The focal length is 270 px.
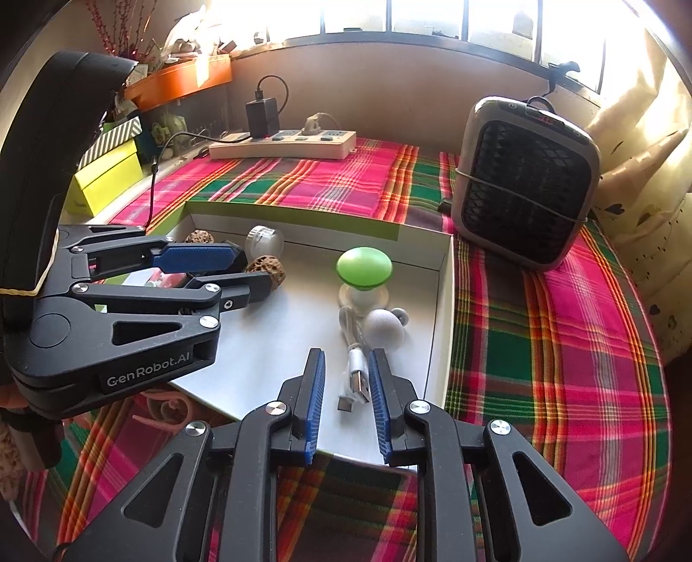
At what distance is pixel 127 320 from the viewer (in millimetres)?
68

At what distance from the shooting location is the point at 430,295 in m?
0.18

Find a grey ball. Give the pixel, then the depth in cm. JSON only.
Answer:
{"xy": [384, 333], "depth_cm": 13.7}

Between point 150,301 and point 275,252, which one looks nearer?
point 150,301

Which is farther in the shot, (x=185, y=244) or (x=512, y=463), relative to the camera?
(x=185, y=244)

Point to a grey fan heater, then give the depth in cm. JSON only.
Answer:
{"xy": [525, 182], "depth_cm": 15.0}

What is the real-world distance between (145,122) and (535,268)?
2.555ft

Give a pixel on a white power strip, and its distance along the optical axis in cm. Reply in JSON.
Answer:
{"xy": [283, 146], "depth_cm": 35.2}

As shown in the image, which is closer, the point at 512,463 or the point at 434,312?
the point at 512,463

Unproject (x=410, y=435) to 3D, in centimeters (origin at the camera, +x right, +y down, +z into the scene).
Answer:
(1.9, 4.1, 6.5)

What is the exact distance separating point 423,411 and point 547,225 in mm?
179

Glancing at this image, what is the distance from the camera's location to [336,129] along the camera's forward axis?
0.47 meters

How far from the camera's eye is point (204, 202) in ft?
0.69

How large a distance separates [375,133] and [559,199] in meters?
0.42

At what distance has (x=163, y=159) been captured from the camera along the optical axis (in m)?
0.45

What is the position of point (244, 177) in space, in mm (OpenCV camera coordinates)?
(-135, -153, 322)

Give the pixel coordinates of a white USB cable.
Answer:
(356, 368)

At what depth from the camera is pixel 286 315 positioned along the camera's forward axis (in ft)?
0.56

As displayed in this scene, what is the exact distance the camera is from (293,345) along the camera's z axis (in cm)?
15.5

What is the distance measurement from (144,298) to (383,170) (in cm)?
31.8

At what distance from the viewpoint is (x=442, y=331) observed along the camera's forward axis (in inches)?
5.41
